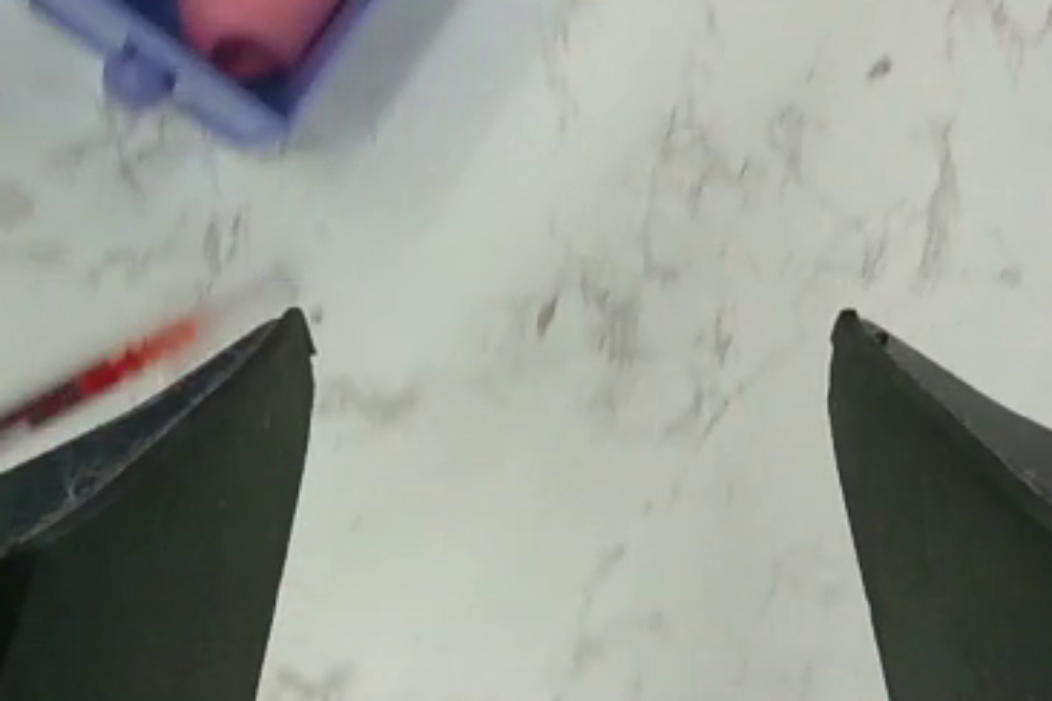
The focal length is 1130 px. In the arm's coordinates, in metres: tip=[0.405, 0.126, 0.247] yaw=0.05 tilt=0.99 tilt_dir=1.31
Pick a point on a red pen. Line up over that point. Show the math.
Red pen: at (58, 400)
Spot straight below the gripper: (268, 292)
Gap right in the image ≈ -0.062 m
Gap up in the image ≈ -0.030 m
Image right, in the arm's axes = (cos(yaw), sin(yaw)) = (cos(0.05), sin(0.05)) = (0.999, 0.050)
Image up, in the arm's axes = (-sin(yaw), cos(yaw)) = (-0.050, 0.999)
Move = gap right × image right + gap up × image up = -0.062 × (0.999, 0.050) + (-0.030) × (-0.050, 0.999) = (-0.060, -0.033) m
Goal = tip + move = (0.405, 0.126) + (-0.060, -0.033) = (0.345, 0.093) m
Length of the move = √((-0.060)² + (-0.033)²) = 0.068 m
Lined up before moving (within 0.02 m)? 0.068 ≥ 0.02, so no
